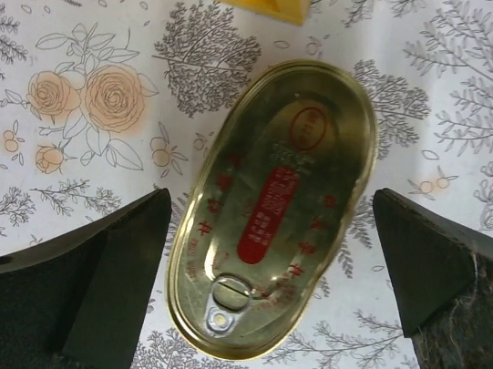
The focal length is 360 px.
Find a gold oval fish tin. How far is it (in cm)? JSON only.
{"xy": [284, 173], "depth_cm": 15.1}
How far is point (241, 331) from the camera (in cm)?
16.1
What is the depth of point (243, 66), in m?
0.20
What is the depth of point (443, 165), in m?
0.19
